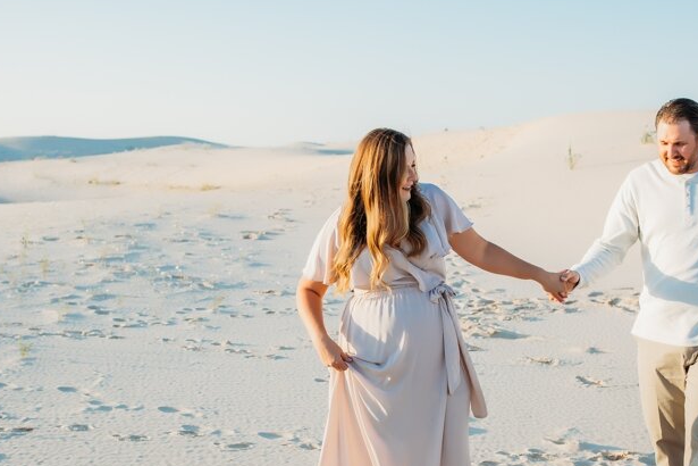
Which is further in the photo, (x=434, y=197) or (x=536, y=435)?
(x=536, y=435)

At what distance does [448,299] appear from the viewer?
359 centimetres

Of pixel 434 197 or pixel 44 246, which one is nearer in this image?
pixel 434 197

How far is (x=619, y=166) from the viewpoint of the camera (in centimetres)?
1737

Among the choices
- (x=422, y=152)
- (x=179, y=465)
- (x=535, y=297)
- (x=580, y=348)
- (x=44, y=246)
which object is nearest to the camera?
(x=179, y=465)

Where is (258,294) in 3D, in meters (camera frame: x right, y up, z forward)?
(-0.96, -0.66, 9.43)

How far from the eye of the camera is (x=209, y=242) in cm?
1221

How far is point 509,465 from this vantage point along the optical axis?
4806mm

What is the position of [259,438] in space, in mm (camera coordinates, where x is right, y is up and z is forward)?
(-535, -1224, 5264)

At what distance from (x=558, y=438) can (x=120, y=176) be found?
1392 inches

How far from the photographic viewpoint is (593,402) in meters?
6.01

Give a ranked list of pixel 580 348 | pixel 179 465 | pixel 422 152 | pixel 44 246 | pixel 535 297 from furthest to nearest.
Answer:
pixel 422 152, pixel 44 246, pixel 535 297, pixel 580 348, pixel 179 465

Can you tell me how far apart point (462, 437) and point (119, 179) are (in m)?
35.7

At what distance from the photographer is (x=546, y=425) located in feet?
18.1

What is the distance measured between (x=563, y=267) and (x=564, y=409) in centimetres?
630

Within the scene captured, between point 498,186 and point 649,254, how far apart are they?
1407 cm

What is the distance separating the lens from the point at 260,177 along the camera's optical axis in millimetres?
34388

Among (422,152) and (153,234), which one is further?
(422,152)

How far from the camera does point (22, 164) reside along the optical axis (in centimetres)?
4268

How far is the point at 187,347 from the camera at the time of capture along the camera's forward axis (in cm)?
735

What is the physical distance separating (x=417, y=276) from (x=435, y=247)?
5.3 inches

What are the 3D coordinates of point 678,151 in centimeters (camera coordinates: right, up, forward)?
(135, 33, 364)

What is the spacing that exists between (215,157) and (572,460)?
45134 mm
